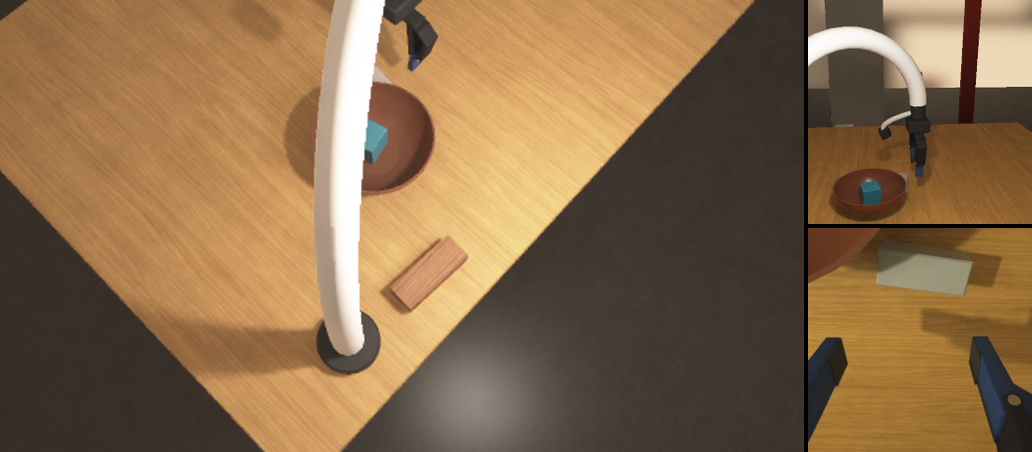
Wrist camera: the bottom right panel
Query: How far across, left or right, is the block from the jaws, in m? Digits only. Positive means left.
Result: -0.009
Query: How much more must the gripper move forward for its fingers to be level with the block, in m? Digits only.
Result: 0.032
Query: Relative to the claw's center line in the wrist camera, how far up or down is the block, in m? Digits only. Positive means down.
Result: -0.041
